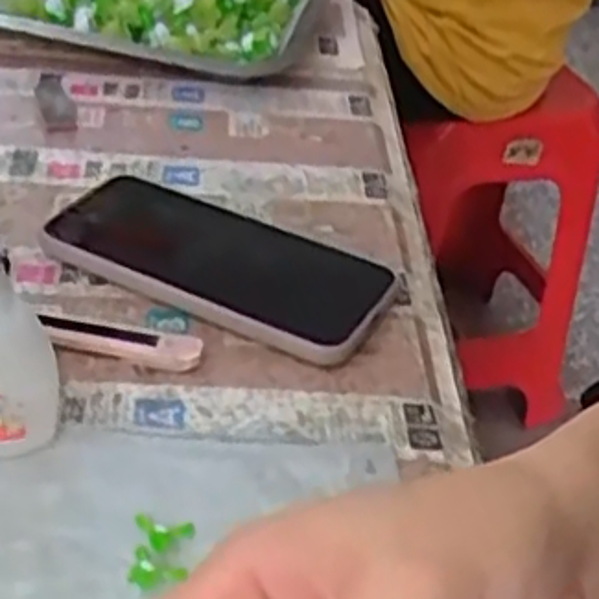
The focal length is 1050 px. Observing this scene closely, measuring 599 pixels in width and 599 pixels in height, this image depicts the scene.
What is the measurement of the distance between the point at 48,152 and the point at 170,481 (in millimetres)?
262

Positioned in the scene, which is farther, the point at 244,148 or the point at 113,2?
the point at 113,2

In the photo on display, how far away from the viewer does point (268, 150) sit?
0.616 metres

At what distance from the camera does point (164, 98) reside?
2.153ft

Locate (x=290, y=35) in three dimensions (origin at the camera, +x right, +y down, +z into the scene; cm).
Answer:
(-0.6, -17.5, 70.5)

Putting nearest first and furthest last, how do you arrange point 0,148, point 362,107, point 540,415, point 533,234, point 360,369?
point 360,369
point 0,148
point 362,107
point 540,415
point 533,234

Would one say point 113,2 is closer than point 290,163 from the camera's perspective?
No

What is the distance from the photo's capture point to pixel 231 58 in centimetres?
67.9

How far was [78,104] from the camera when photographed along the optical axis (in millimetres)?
634

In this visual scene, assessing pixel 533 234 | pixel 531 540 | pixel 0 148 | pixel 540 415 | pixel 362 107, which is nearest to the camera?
pixel 531 540

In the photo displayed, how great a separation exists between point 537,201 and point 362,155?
171.0cm

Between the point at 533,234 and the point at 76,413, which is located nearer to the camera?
the point at 76,413

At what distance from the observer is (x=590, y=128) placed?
58.59 inches

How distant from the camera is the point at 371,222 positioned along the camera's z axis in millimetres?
553

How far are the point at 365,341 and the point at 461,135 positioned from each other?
0.941 meters

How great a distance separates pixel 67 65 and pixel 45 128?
0.090m

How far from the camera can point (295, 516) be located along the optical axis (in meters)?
0.220

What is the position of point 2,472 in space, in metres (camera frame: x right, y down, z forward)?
(-0.110, 0.064, 0.383)

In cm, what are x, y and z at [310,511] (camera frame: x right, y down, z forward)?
(0.2, 4.5, 22.1)

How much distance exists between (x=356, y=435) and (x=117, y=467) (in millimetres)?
96

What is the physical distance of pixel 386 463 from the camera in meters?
0.406

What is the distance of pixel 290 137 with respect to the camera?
63.1 cm

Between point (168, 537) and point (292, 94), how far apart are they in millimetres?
375
